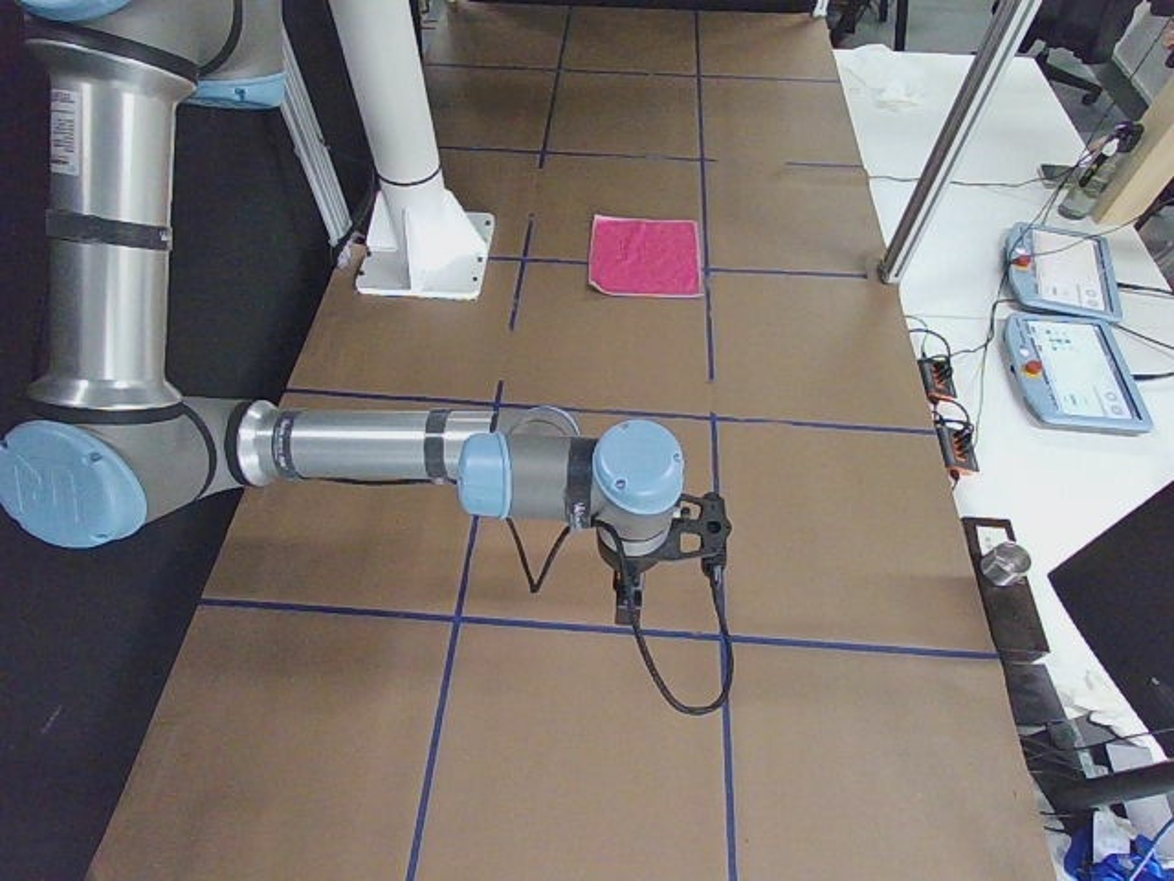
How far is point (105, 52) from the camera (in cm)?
51.1
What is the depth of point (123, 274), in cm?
56.6
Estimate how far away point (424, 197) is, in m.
1.30
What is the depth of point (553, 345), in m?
1.34
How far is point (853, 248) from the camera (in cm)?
150.4
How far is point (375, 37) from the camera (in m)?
1.06
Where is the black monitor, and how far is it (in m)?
(1119, 586), 0.883 m
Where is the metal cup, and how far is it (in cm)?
(1007, 564), 107.9 cm
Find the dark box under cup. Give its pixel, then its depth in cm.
(1017, 623), 105.5 cm
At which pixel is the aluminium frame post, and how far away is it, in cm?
(1007, 28), 101.6 cm
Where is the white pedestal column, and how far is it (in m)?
(419, 241), 1.362 m
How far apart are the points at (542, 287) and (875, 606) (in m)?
0.87
